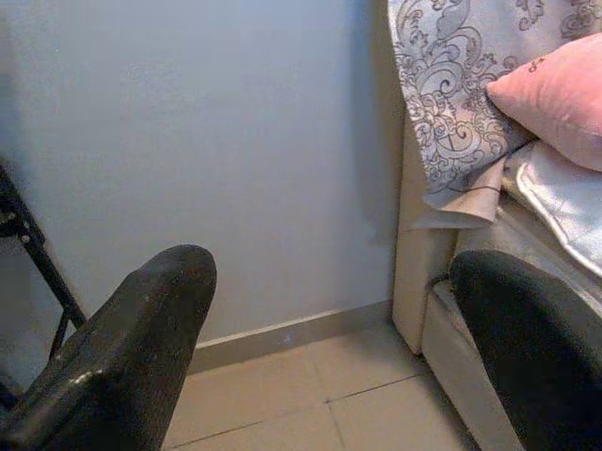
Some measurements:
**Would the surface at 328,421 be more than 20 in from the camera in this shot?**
Yes

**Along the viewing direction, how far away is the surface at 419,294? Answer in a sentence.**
It's about 34.4 in away.

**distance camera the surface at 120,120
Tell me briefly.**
Roughly 26.2 in.

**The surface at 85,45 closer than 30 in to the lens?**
Yes

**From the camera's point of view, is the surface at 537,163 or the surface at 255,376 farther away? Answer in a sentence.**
It would be the surface at 255,376.

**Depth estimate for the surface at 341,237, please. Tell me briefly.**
Close to 35.0 in.

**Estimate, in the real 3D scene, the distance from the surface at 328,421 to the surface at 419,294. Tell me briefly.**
Somewhere around 13.5 in.

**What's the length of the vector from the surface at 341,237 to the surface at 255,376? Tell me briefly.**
Around 15.9 in.

